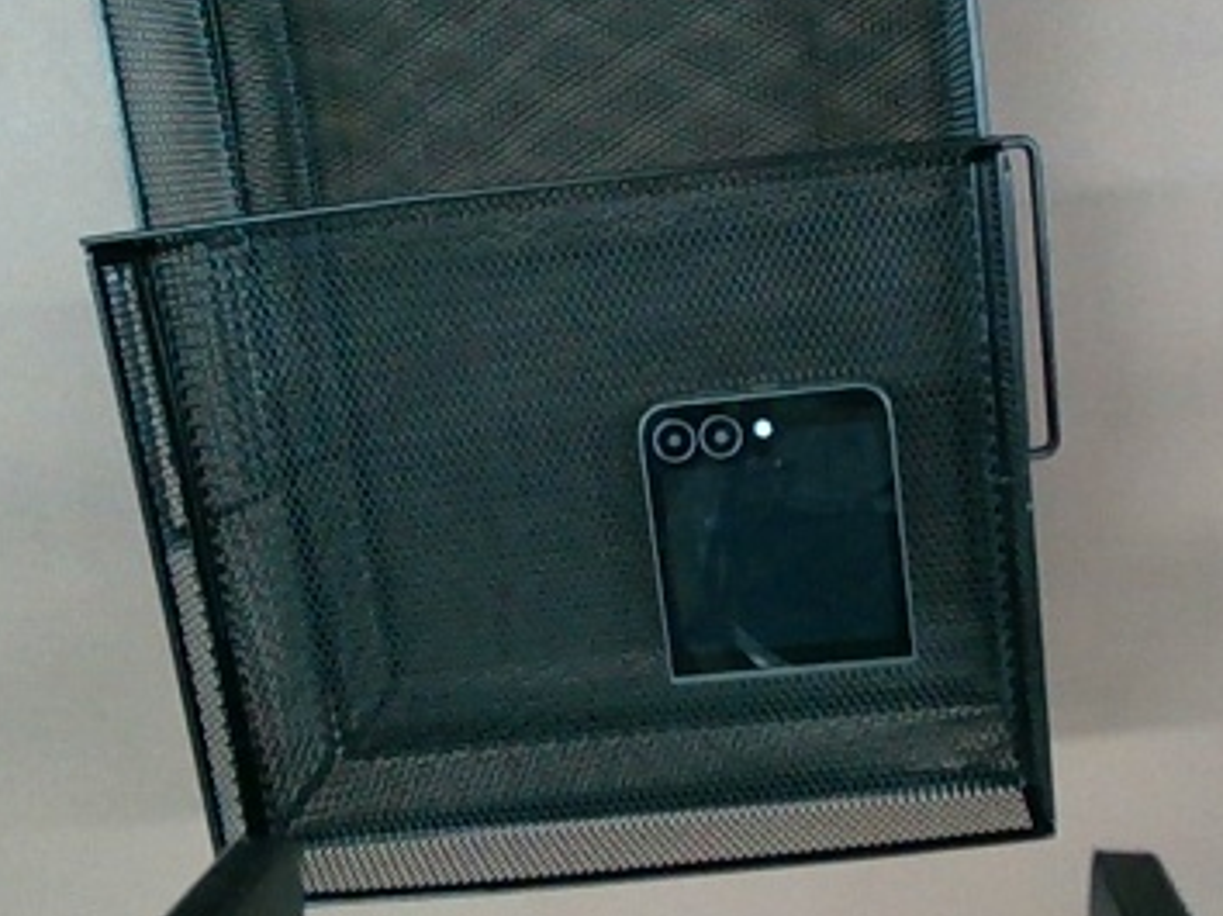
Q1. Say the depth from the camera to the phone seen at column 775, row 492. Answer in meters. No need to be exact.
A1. 0.38 meters

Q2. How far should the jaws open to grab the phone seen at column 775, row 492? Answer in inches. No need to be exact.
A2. 3 inches

